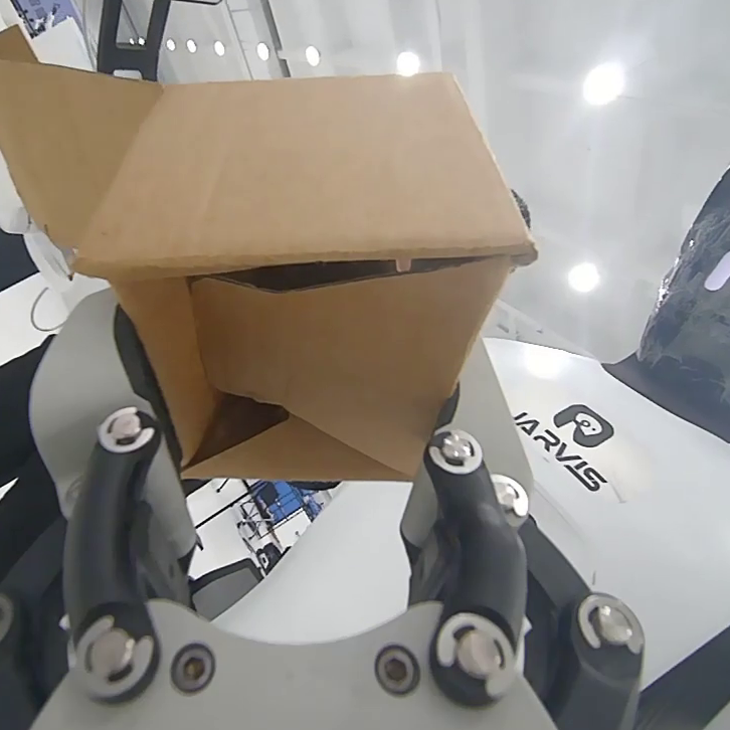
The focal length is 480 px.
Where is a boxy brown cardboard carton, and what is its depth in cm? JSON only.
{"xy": [309, 249], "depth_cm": 7.8}
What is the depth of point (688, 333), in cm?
39.5
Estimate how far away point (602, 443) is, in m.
0.29
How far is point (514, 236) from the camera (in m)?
0.08
